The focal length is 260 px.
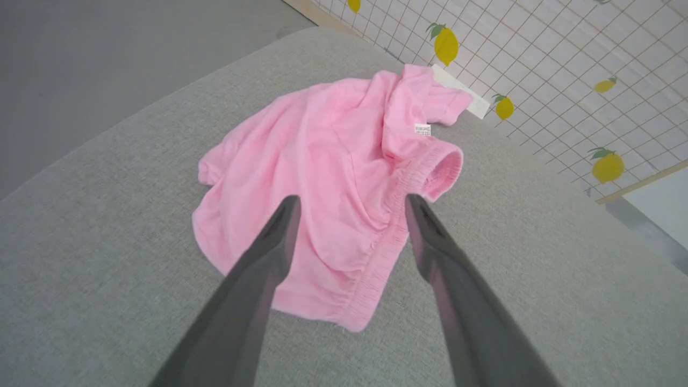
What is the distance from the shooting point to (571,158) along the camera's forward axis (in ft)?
2.346

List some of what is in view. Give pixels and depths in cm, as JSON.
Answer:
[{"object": "gathered elastic hem", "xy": [375, 257], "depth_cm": 18.2}]

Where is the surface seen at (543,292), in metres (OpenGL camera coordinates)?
(0.183, -0.100, -0.239)

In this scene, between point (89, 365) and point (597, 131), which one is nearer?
point (89, 365)

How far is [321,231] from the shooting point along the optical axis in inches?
7.23

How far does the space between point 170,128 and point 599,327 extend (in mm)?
433

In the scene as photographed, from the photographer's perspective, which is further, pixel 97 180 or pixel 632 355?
pixel 632 355

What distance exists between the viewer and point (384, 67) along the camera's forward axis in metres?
0.354

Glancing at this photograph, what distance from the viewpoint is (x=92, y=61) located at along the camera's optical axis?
0.621m

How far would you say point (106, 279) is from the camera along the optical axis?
0.163 meters

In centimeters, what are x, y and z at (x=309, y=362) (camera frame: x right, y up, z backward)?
(-2.1, -11.4, -16.7)

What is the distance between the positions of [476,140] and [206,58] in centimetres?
72.7

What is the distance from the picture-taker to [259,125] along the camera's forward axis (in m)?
0.210

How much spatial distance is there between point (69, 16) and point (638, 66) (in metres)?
1.363

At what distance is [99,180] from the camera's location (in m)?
0.191

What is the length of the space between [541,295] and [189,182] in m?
0.320

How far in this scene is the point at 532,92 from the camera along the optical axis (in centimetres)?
66.8

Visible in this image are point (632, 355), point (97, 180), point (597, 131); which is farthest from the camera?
point (597, 131)
